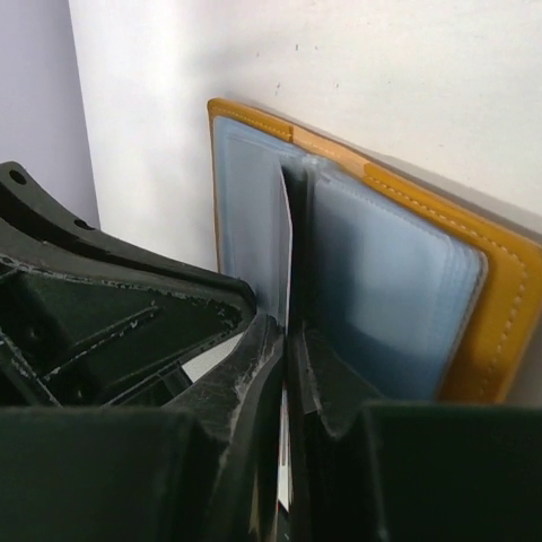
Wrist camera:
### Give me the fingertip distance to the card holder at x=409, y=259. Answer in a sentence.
It measures 4.8 cm.

